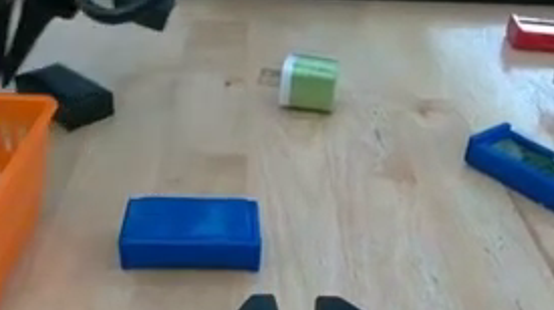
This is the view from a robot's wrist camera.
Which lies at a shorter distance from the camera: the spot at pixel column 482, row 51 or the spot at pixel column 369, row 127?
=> The spot at pixel column 369, row 127, I think.
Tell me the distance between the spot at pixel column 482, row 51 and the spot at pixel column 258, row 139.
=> Roughly 22.6 centimetres in a straight line.
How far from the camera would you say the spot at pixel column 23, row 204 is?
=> It's about 27.1 centimetres away.
